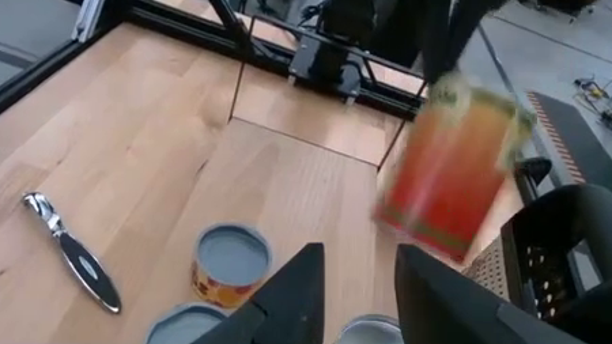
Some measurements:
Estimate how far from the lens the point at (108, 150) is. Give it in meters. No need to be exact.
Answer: about 0.52 meters
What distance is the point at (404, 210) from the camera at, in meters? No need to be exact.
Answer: about 0.25 meters
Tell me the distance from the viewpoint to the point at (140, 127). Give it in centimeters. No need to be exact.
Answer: about 57 centimeters
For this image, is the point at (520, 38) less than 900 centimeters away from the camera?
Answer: yes
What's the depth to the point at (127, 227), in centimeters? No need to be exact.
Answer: about 44 centimeters
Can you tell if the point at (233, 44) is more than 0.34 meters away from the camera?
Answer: yes
